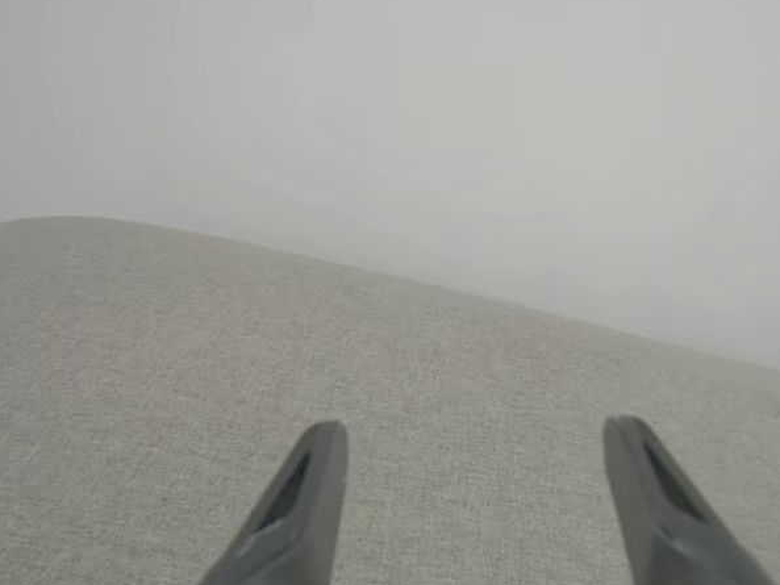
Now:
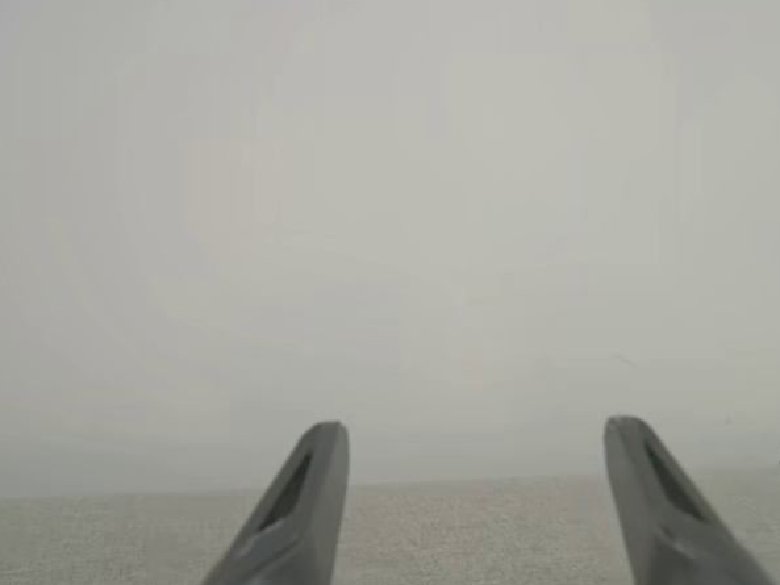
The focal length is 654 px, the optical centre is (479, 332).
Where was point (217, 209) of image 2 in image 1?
[577, 131]
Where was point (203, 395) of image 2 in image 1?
[531, 258]
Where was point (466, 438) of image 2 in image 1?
[699, 340]
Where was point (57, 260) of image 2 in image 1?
[474, 148]
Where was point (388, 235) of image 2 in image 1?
[684, 170]
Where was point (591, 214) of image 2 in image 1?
out of view
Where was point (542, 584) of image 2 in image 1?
[759, 393]
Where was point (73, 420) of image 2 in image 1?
[452, 255]
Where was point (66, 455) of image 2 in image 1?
[441, 278]
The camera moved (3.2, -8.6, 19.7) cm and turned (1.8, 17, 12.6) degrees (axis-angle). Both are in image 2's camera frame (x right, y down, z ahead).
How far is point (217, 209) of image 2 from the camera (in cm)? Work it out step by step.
In image 1: (577, 131)
Lens distortion: small
With the camera's turn undone = (577, 131) rotated by (-1.8, -17, -12.6) degrees = (339, 156)
Parallax in x = 339 - 217 = 122 px
Pixels from centre = 339 - 479 = -140 px
Depth = (focal length * move right - pixels from centre * move ahead) / parallax = (654 * 3.2 - (-140) * 19.7) / 122 = (2092.8 - (-2758)) / 122 = 4850.8 / 122 = 39.8 cm
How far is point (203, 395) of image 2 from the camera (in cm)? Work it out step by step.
In image 1: (531, 258)
Lens distortion: small
With the camera's turn undone = (531, 258) rotated by (-1.8, -17, -12.6) degrees = (321, 289)
Parallax in x = 321 - 203 = 118 px
Pixels from centre = 321 - 479 = -158 px
Depth = (focal length * move right - pixels from centre * move ahead) / parallax = (654 * 3.2 - (-158) * 19.7) / 118 = (2092.8 - (-3112.6)) / 118 = 5205.4 / 118 = 44.1 cm
